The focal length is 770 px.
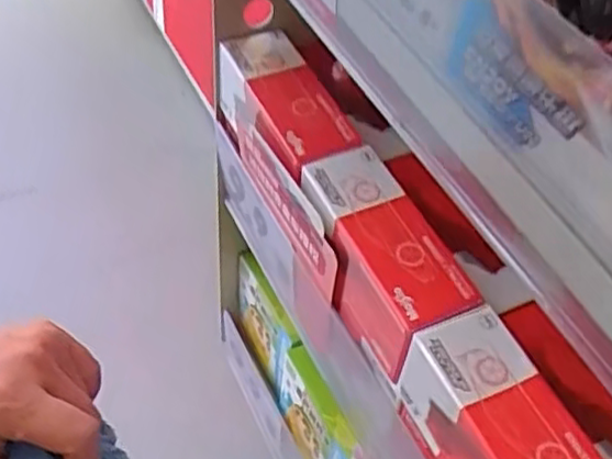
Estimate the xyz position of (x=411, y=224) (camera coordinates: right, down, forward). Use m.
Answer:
(0.041, -0.002, 0.299)

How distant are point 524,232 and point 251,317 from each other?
344mm

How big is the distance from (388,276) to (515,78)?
11.5 centimetres

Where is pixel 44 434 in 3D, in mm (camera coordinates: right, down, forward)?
(-111, 87, 329)

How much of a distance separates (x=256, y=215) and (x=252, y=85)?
71mm

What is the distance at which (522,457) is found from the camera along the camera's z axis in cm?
24.4

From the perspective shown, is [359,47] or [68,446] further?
[68,446]

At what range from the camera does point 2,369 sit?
336 mm

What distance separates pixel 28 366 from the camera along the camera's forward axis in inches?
13.57

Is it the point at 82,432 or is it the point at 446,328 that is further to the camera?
the point at 82,432

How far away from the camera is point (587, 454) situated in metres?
0.24

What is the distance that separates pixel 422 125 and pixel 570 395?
0.12 m

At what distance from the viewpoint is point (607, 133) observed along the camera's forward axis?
15.8 centimetres

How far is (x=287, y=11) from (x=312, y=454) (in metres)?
0.26

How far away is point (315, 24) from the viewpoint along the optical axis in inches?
10.25

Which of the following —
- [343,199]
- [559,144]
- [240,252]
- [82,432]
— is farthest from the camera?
[240,252]

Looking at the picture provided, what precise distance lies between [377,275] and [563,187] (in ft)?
0.39

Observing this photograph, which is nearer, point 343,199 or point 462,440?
point 462,440

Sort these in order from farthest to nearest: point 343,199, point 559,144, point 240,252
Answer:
point 240,252 > point 343,199 > point 559,144

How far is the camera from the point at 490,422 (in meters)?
0.25

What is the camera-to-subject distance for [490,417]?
0.826 ft

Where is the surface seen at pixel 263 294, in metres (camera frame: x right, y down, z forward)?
(-0.027, 0.041, 0.481)

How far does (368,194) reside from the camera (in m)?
0.31
